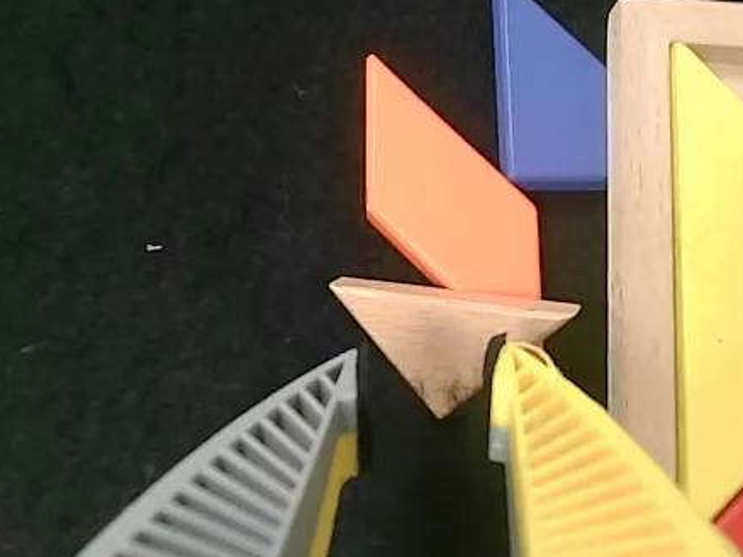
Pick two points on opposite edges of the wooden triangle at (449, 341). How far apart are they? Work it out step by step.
Real span ≈ 2.5 cm
Edges: (440, 418), (455, 290)
Apparent span = √((455 − 440)² + (418 − 290)²) = 129 px
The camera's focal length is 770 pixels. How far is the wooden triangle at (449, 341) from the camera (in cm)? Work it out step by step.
Distance = focal length × real span / apparent span = 770 × 2.5 / 129 = 14.9 cm
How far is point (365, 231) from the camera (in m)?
0.162
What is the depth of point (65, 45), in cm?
17.0
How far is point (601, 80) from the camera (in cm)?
16.6
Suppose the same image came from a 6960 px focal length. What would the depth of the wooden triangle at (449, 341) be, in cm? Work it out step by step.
Distance = focal length × real span / apparent span = 6960 × 2.5 / 129 = 134.9 cm
